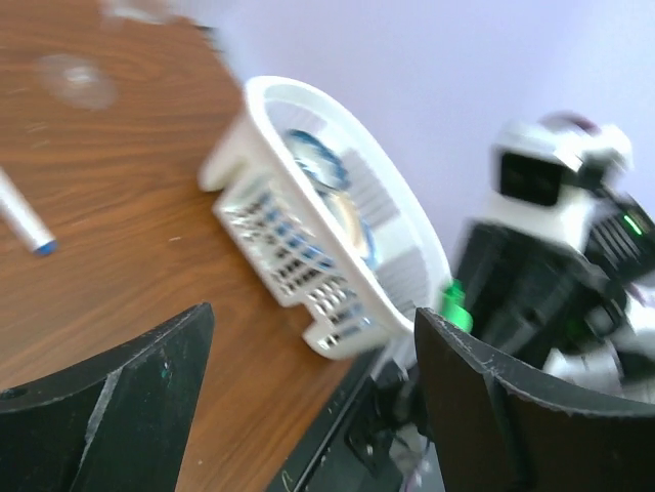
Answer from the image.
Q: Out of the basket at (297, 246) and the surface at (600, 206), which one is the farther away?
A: basket at (297, 246)
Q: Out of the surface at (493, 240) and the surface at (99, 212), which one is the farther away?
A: surface at (99, 212)
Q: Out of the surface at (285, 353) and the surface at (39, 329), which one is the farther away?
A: surface at (285, 353)
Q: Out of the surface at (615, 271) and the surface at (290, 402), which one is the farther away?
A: surface at (290, 402)
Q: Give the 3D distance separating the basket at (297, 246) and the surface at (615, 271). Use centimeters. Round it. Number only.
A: 34
